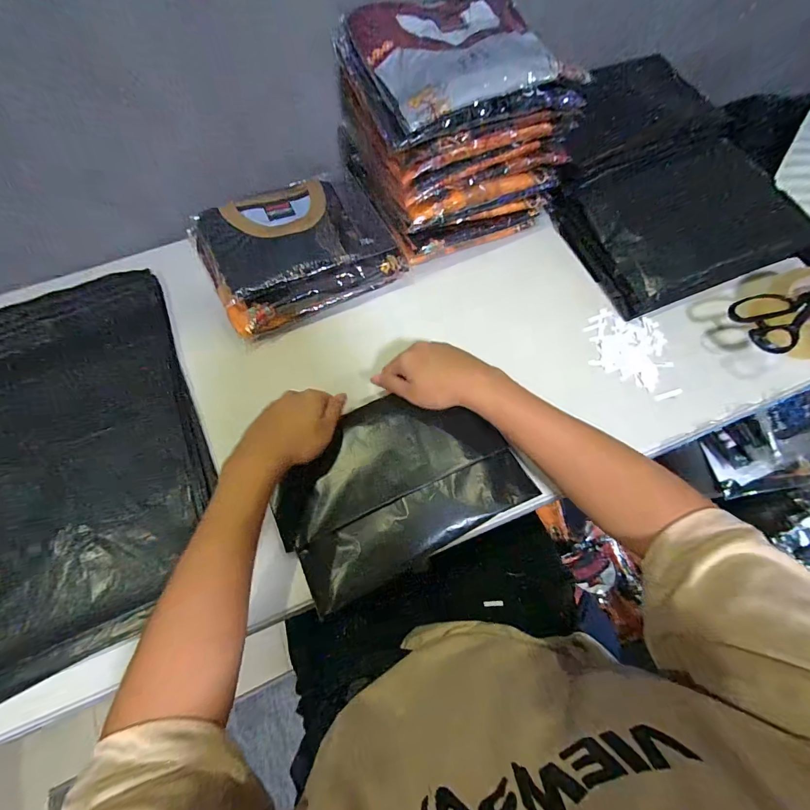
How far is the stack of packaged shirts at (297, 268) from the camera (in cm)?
55.8
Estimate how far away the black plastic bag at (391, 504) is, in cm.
44.5
